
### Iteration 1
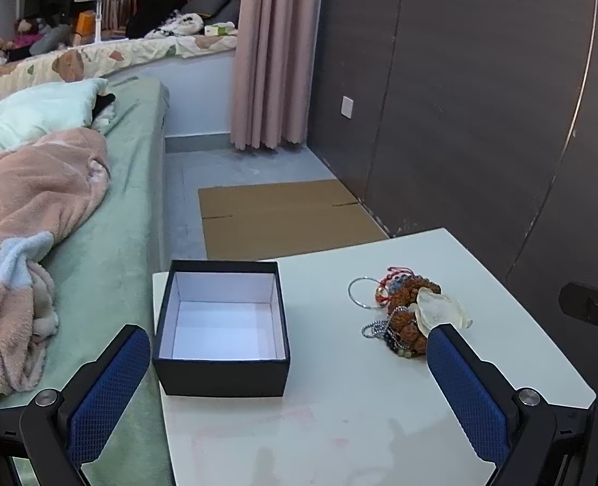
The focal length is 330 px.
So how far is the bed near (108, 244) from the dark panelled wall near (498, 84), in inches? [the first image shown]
36.7 in


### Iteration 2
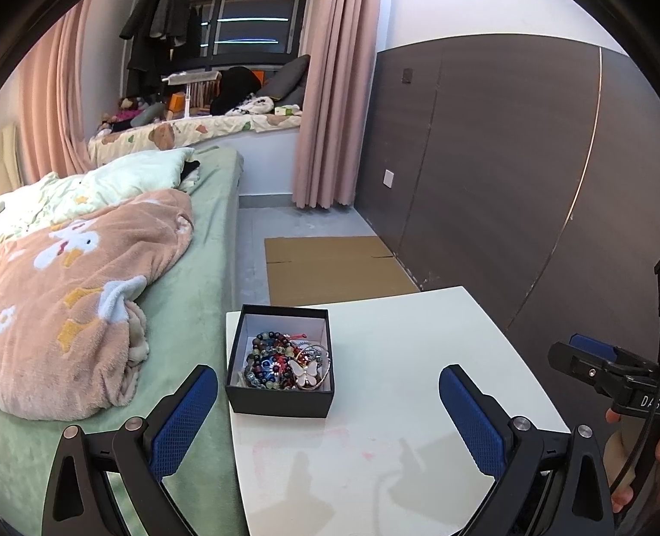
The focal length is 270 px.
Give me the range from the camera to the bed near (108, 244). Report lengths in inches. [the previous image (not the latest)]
15.8 in

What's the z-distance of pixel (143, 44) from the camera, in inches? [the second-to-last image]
51.2 in

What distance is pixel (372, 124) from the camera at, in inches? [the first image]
49.8 in

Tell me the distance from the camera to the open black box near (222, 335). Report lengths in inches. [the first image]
12.3 in

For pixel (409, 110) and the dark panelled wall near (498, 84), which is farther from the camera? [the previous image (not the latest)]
pixel (409, 110)

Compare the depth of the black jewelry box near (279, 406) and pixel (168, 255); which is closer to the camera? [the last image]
the black jewelry box near (279, 406)

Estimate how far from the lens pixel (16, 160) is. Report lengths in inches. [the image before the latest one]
14.8 in

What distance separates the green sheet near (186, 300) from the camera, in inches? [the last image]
15.1 in

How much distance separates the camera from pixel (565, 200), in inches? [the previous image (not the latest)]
22.0 in

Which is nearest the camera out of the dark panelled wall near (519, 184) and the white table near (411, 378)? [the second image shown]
the white table

